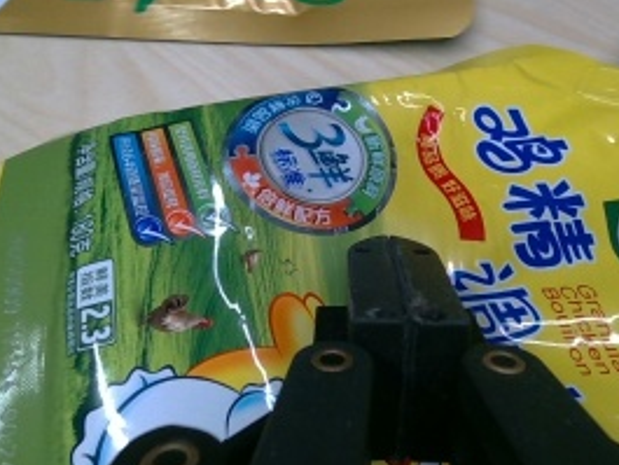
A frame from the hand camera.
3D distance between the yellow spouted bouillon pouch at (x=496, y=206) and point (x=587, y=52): 7.8 cm
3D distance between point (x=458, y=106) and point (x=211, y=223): 7.5 cm
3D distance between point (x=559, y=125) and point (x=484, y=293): 6.3 cm
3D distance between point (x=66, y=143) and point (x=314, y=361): 10.5 cm
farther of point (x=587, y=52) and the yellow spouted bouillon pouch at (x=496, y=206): point (x=587, y=52)
